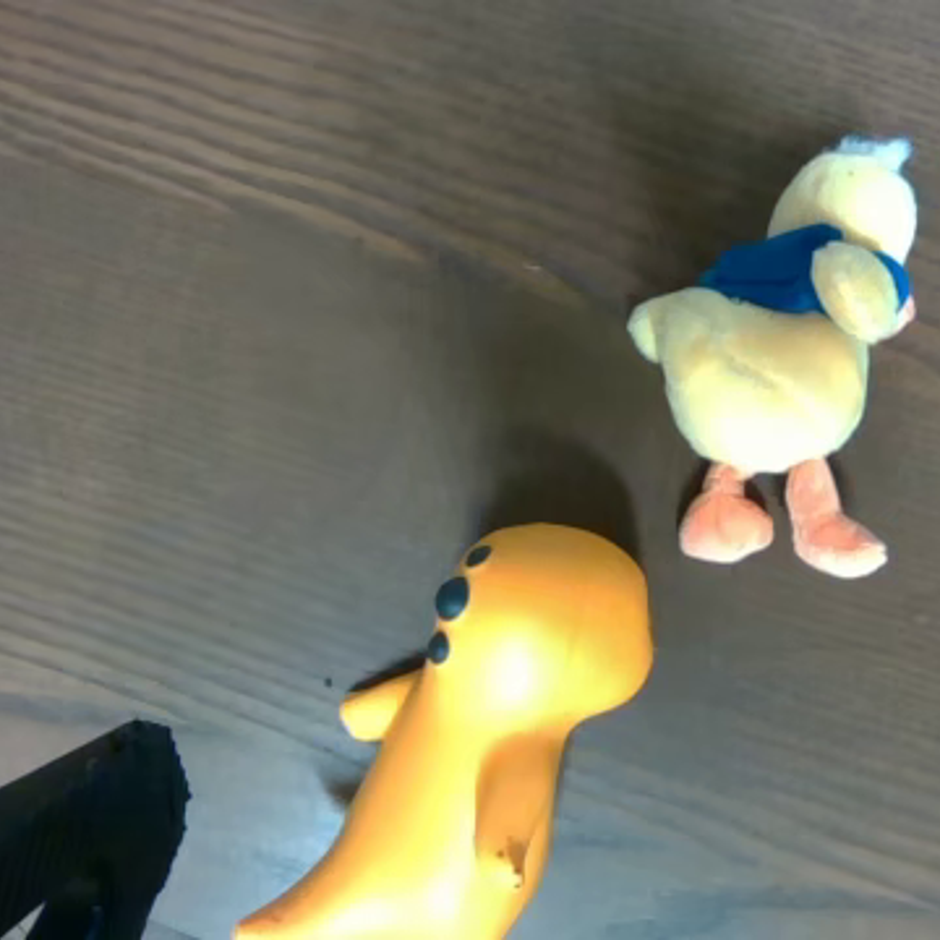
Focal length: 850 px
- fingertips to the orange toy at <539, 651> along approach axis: 0.122m
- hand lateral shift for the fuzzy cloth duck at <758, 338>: Right 0.056m
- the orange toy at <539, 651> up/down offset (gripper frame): Down 0.079m
